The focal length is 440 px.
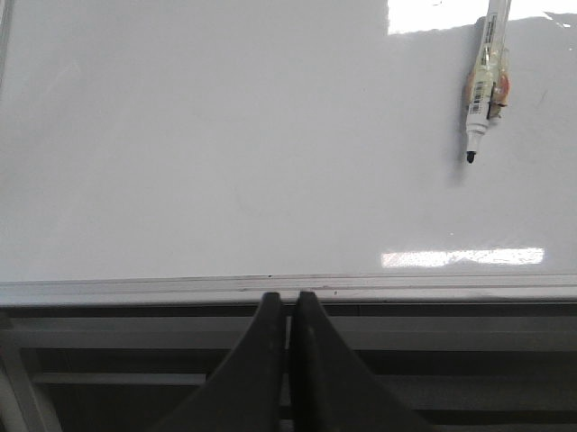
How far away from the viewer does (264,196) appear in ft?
1.124

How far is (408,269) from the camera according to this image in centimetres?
32.1

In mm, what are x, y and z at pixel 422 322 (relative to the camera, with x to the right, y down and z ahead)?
(99, 93, 332)

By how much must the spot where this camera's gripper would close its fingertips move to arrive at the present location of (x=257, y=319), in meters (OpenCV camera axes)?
(-0.006, -0.007, -0.020)

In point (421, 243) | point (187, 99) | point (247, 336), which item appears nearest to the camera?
point (247, 336)

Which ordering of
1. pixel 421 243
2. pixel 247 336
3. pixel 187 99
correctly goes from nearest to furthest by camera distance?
1. pixel 247 336
2. pixel 421 243
3. pixel 187 99

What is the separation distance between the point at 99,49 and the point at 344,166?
0.234 metres

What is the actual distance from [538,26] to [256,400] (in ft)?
1.221

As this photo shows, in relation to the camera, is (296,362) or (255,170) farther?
(255,170)

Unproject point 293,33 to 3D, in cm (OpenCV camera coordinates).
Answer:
(0.4, -13.5, 36.6)

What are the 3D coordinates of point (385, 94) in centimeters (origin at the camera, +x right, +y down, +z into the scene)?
(7.5, -8.0, 34.6)

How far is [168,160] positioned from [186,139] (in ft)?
0.074

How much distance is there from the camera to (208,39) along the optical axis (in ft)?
1.227

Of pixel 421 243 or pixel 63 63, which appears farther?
pixel 63 63

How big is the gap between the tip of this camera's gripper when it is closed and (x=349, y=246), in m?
0.217

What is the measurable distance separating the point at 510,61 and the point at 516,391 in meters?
0.269

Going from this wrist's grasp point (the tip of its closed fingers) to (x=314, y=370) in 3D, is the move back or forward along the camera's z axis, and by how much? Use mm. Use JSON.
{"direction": "back", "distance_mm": 38}

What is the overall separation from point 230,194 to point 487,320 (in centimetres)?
21.3

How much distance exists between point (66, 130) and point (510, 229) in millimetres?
356

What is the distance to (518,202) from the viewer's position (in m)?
0.320

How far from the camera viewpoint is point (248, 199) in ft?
1.128

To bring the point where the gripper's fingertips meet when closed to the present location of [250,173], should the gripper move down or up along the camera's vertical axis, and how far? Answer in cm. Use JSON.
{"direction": "up", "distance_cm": 5.2}

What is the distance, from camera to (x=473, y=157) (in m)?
0.315

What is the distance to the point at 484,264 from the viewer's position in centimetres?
31.6

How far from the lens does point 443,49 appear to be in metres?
0.347

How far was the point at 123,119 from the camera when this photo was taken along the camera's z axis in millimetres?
370

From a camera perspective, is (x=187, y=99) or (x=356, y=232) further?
(x=187, y=99)
